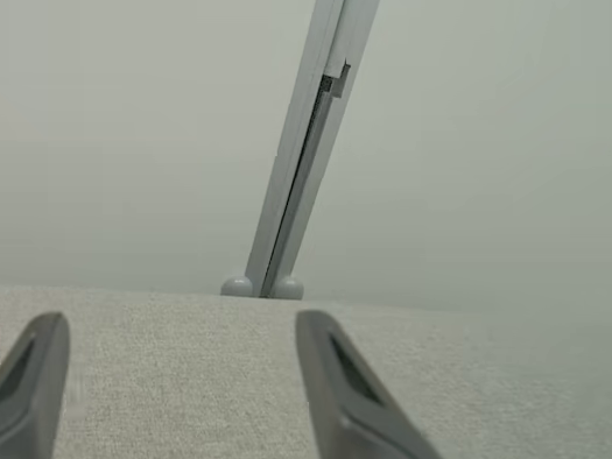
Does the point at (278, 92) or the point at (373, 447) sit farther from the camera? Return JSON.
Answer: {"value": "point at (278, 92)"}
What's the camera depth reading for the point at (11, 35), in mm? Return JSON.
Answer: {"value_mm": 496}
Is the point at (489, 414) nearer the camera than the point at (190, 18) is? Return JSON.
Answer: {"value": true}
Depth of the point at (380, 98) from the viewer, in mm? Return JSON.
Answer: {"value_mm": 678}
